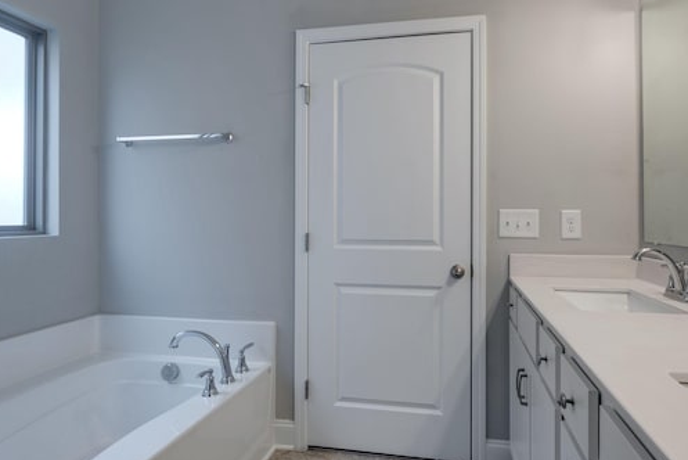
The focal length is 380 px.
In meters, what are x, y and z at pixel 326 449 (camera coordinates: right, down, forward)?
(-0.08, 1.05, 1.91)

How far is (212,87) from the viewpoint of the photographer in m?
1.97

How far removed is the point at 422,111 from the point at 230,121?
97 cm

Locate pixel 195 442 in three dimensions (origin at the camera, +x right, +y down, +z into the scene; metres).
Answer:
(-0.51, 0.73, 1.41)

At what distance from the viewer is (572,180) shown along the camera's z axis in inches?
64.1

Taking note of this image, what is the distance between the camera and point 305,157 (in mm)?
1860

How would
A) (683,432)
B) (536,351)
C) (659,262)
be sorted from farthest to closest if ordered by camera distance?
(659,262)
(536,351)
(683,432)

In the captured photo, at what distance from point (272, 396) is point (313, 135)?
1.30 meters

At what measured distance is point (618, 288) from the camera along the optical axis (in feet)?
4.75

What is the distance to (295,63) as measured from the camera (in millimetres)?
1861

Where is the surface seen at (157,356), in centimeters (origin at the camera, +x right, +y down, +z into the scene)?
(-95, 64, 207)

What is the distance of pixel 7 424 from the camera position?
1.57 meters

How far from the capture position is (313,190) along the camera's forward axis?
6.12 feet

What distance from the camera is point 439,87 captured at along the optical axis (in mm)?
1706

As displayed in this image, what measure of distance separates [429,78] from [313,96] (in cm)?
57

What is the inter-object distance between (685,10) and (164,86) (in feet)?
7.66

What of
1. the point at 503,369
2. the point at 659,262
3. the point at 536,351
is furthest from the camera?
the point at 503,369

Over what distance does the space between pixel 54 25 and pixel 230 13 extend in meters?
0.84

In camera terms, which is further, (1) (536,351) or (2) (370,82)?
(2) (370,82)

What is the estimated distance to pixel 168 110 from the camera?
204 centimetres

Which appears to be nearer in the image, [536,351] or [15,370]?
[536,351]

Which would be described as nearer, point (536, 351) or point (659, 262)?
point (536, 351)

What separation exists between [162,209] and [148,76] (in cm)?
72
